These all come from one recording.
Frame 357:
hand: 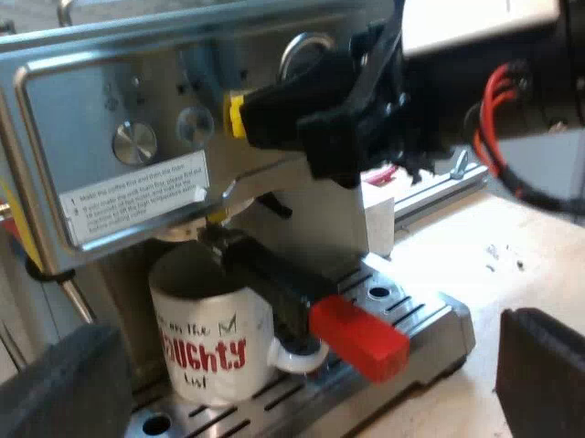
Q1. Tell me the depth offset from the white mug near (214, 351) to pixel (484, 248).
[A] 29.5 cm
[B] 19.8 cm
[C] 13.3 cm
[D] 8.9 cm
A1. A

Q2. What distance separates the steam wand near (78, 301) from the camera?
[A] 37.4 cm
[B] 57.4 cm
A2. A

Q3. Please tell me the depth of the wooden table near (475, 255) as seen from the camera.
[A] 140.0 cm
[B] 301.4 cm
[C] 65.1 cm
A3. C

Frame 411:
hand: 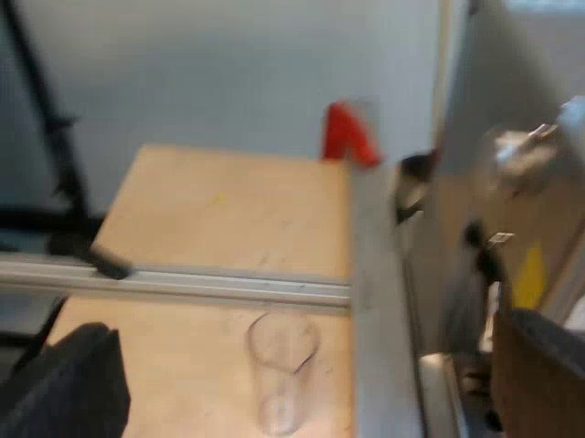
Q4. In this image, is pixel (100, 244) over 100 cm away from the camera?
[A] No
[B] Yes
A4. A

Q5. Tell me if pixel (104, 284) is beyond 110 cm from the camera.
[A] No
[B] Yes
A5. A

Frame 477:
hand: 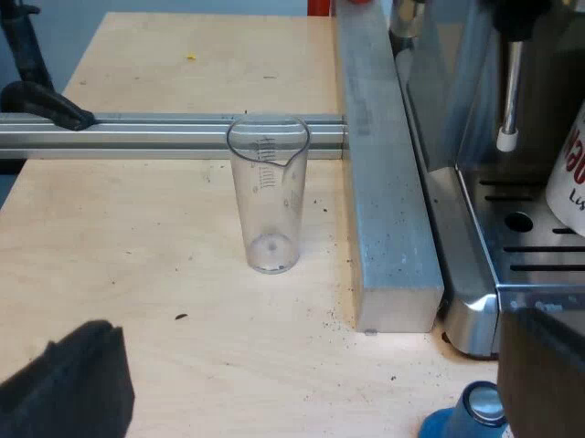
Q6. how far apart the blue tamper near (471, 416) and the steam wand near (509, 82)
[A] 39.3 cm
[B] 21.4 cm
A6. B

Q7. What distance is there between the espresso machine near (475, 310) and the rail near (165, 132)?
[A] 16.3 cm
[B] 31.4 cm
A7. B

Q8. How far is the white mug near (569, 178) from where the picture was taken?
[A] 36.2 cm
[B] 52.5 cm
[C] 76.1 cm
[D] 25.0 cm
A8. A

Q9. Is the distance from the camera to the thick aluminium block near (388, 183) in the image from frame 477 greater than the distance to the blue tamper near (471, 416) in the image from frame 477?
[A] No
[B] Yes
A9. B

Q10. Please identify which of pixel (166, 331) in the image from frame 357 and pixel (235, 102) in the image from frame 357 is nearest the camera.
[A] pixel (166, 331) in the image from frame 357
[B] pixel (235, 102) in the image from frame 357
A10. B

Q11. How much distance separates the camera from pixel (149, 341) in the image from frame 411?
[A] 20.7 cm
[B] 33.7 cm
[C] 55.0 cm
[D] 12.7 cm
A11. C

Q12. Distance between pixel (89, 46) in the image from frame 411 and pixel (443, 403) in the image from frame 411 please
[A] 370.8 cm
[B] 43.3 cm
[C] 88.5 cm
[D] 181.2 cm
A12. C

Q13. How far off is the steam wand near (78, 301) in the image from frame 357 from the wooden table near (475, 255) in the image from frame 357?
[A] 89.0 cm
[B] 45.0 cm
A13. B

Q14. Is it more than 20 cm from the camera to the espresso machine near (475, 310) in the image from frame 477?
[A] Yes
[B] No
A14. A

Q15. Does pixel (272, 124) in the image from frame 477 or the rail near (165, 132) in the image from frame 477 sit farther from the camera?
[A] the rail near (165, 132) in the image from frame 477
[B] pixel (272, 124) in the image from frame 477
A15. A

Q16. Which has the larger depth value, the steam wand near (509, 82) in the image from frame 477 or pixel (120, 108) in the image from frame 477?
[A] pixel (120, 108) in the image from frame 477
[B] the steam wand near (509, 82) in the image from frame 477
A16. A

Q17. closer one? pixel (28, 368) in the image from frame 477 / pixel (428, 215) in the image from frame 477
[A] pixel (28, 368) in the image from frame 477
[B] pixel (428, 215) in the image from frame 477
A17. A

